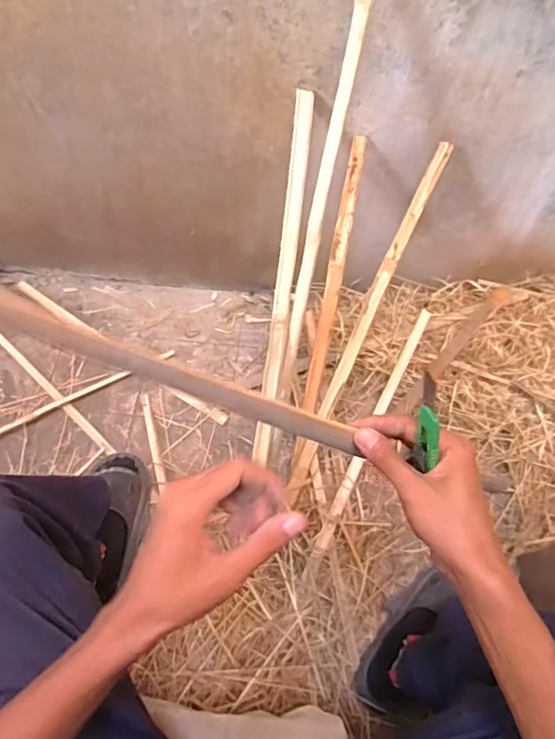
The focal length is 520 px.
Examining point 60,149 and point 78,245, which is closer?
point 60,149

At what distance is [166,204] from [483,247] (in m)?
0.648

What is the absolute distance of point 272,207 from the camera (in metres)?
1.022

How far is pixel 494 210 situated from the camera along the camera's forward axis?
0.988 metres

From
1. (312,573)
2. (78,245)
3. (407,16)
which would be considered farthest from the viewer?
(78,245)

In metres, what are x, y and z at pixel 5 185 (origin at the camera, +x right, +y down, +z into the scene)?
(-0.546, -0.369, 1.053)

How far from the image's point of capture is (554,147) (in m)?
0.865

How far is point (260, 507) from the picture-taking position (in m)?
0.397

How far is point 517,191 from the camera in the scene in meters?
0.949

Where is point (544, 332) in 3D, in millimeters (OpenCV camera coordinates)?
(538, -75, 1056)

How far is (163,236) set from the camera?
1135 mm

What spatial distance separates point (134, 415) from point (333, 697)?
2.095ft

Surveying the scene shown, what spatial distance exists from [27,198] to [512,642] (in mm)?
1126

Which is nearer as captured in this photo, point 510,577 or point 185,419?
point 510,577

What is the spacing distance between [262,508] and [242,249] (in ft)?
2.702

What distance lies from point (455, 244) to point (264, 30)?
546 mm

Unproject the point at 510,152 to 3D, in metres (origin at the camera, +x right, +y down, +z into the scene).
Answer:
(0.392, -0.365, 0.882)

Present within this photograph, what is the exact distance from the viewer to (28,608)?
0.492m

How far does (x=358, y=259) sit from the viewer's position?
3.730 feet

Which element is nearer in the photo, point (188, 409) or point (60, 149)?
point (60, 149)

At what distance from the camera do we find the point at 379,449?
42.2 cm

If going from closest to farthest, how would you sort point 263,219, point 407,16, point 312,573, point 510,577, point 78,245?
point 510,577, point 407,16, point 312,573, point 263,219, point 78,245

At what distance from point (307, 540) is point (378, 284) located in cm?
47.1
